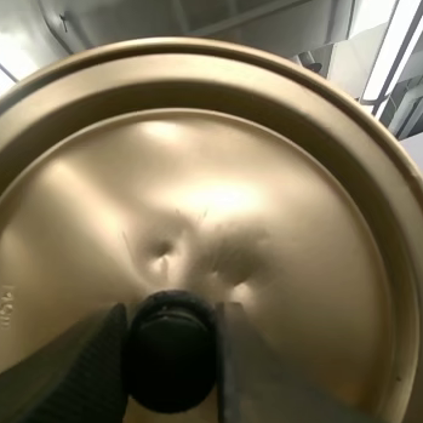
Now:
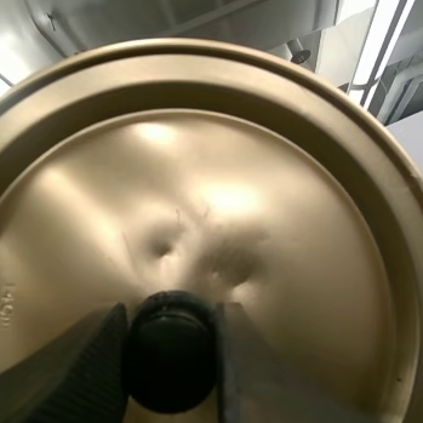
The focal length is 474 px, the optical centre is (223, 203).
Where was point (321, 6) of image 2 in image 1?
[335, 20]
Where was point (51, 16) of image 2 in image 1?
[64, 17]
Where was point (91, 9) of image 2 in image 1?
[104, 12]
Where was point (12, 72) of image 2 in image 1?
[22, 71]
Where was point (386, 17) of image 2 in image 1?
[399, 33]
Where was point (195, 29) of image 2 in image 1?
[207, 37]
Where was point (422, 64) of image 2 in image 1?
out of view
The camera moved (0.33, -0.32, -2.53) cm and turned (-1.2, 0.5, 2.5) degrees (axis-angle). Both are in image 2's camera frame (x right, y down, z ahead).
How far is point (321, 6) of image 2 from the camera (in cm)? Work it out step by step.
In image 1: (335, 20)
Lens distortion: small
Without the rotation = (335, 20) rotated by (1.2, -0.5, -2.5) degrees = (323, 4)
Shift in x = 323 - 321 = 2 px, too small to triangulate
Estimated depth: about 241.4 cm
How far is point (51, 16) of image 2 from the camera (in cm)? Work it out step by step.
In image 1: (64, 17)
Lens distortion: small
Without the rotation = (64, 17) rotated by (1.2, -0.5, -2.5) degrees = (50, 12)
Shift in y = 12 - 16 = -4 px, too small to triangulate
Estimated depth: about 204.9 cm
